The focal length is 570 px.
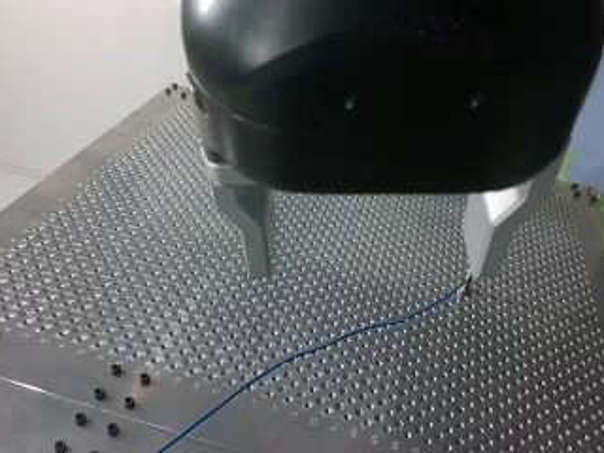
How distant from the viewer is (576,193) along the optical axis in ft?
3.314

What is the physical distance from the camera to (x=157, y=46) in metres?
1.621

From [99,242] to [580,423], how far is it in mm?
586

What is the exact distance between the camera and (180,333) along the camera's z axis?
2.010ft

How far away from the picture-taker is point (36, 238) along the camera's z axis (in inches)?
27.79

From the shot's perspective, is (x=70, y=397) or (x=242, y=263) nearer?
(x=70, y=397)

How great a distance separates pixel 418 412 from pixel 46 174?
5.833 ft

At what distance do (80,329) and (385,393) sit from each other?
321 mm

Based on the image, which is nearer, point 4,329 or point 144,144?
point 4,329

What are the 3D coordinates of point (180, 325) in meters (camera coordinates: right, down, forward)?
(-0.131, 0.107, 0.621)

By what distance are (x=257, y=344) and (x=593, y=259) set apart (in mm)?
538

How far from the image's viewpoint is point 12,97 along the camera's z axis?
6.138 feet

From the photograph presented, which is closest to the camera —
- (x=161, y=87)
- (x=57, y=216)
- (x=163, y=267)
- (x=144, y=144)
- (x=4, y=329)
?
(x=4, y=329)

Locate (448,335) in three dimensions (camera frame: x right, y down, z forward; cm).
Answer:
(17.2, 12.8, 66.5)

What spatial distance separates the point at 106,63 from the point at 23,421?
1394mm

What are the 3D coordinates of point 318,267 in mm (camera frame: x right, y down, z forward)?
(21, 52, 737)

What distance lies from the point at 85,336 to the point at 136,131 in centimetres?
46.2

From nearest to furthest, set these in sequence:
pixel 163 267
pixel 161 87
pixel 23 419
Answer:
pixel 23 419 < pixel 163 267 < pixel 161 87

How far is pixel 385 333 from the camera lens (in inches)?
25.75

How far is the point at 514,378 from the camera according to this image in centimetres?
62.2

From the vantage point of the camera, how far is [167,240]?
0.739 m

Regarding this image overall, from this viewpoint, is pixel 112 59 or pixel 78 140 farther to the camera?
pixel 78 140

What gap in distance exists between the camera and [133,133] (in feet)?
3.134
